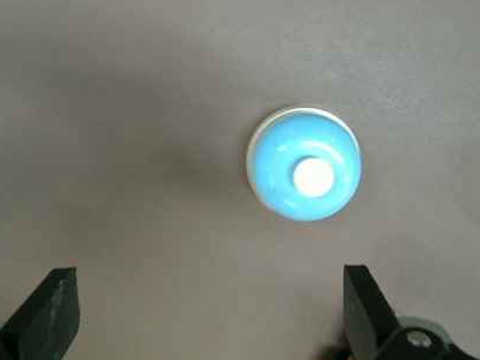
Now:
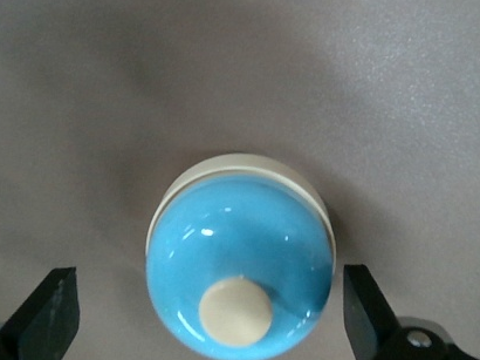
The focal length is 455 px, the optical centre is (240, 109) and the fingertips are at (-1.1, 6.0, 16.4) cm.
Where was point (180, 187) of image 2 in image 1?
[263, 128]
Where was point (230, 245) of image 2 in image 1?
[303, 146]
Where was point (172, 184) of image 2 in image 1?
[254, 133]
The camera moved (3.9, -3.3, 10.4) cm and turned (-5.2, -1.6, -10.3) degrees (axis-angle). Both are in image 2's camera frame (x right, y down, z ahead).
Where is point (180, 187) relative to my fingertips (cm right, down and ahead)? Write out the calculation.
In image 1: (263, 128)
Lens distortion: small
Without the rotation = (263, 128) rotated by (5.2, 1.6, 10.3) degrees = (276, 92)
Shift in x = 276 − 180 = 96 px
Pixels from centre = 276 − 240 = 36 px
Depth = (focal length × move right − pixels from centre × move ahead) / shift = (455 × 3.9 − 36 × 10.4) / 96 = (1774.5 − 374.4) / 96 = 1400.1 / 96 = 14.6 cm
Right of the camera = (x − centre x) × depth / focal length = (180 − 240) × 14.6 / 455 = -1.9 cm
Down from the camera = (y − centre y) × depth / focal length = (187 − 109) × 14.6 / 455 = 2.5 cm
Offset = (right, down, depth) − fingertips = (-1.9, 2.5, 14.6) − (-1.1, 6.0, 16.4) = (-0.8, -3.5, -1.8) cm
Between the fingers? no
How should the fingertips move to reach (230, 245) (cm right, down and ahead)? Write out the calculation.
In image 1: (303, 146)
Lens distortion: small
Without the rotation = (303, 146) rotated by (5.2, 1.6, 10.3) degrees = (312, 117)
Shift in y = 117 − 245 = -128 px
Pixels from centre = 117 − 109 = 8 px
Depth = (focal length × move down − pixels from centre × move ahead) / shift = (455 × (-3.3) − 8 × 10.4) / (-128) = (-1501.5 − 83.2) / (-128) = -1584.7 / (-128) = 12.4 cm
Right of the camera = (x − centre x) × depth / focal length = (230 − 240) × 12.4 / 455 = -0.3 cm
Down from the camera = (y − centre y) × depth / focal length = (245 − 109) × 12.4 / 455 = 3.7 cm
Offset = (right, down, depth) − fingertips = (-0.3, 3.7, 12.4) − (-1.1, 6.0, 16.4) = (0.8, -2.3, -4.0) cm
Between the fingers? no
